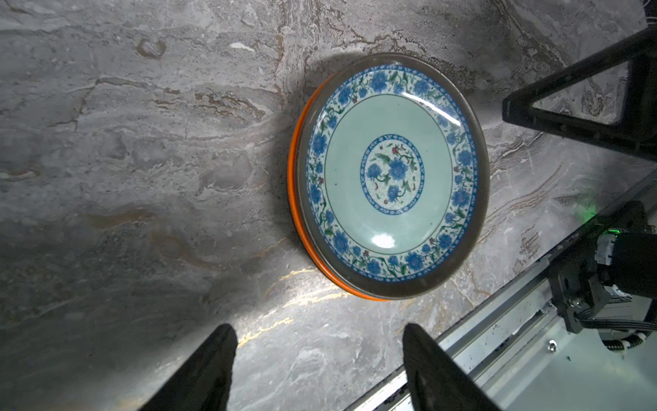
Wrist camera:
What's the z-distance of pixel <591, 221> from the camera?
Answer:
306 mm.
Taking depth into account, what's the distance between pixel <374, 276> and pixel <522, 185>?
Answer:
202 mm.
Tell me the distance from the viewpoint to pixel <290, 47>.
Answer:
169 mm.
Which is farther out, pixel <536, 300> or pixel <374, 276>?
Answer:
Pixel <536, 300>.
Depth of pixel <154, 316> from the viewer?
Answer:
138 mm.
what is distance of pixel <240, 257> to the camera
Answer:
155 mm.
